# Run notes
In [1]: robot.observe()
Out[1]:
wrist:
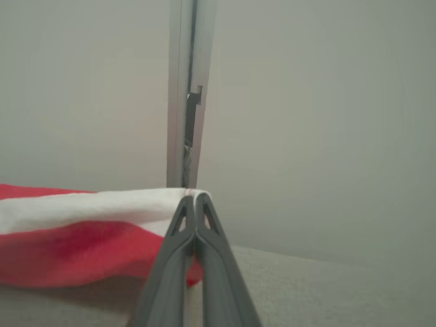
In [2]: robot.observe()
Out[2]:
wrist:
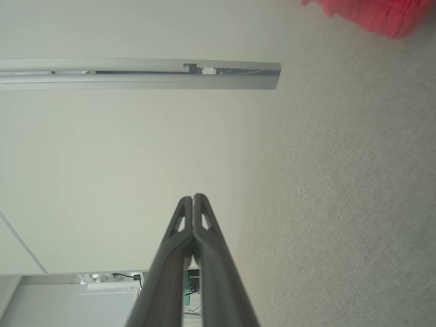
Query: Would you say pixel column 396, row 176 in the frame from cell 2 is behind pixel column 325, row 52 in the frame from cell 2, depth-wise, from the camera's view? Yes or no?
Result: no
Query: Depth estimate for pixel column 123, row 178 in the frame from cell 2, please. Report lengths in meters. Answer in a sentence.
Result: From where the picture was taken, pixel column 123, row 178 in the frame from cell 2 is about 0.753 metres away.
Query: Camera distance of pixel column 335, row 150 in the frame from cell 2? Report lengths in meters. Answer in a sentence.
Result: The range from the camera to pixel column 335, row 150 in the frame from cell 2 is 0.214 metres.
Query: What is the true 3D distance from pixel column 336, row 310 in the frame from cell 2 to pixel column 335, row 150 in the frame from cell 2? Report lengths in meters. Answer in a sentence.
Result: The real-world distance between pixel column 336, row 310 in the frame from cell 2 and pixel column 335, row 150 in the frame from cell 2 is approximately 0.141 metres.
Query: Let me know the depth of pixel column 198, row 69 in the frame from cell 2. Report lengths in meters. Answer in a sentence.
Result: The range from the camera to pixel column 198, row 69 in the frame from cell 2 is 0.618 metres.
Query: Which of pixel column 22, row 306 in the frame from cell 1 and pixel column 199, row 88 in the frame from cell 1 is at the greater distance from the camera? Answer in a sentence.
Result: Depth comparison of pixel column 22, row 306 in the frame from cell 1 and pixel column 199, row 88 in the frame from cell 1: the farther is pixel column 199, row 88 in the frame from cell 1.
